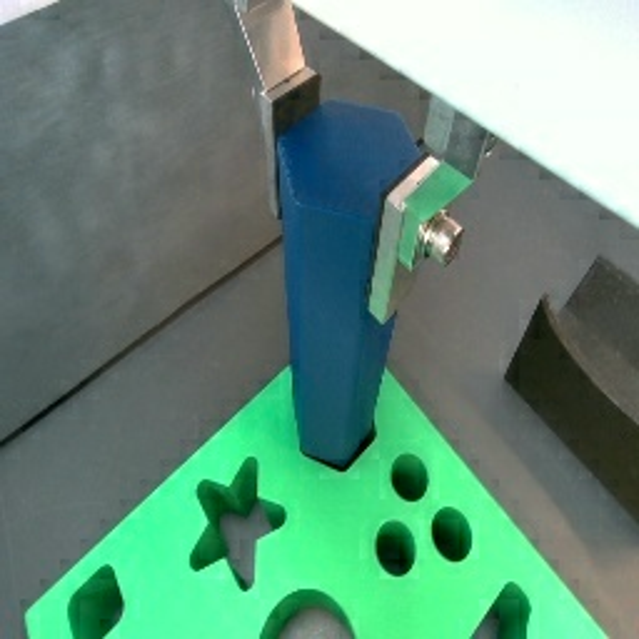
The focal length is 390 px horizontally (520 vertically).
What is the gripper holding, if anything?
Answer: A blue hexagonal peg
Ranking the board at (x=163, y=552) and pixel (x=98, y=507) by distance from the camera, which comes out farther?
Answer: pixel (x=98, y=507)
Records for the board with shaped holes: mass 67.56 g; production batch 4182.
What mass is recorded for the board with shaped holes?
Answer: 67.56 g
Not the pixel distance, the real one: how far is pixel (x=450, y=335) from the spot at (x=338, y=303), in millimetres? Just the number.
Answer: 217
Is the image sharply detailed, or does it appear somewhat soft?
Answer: The image appears somewhat soft, with limited fine detail.
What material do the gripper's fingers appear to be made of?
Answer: The gripper's fingers appear to be made of metal.
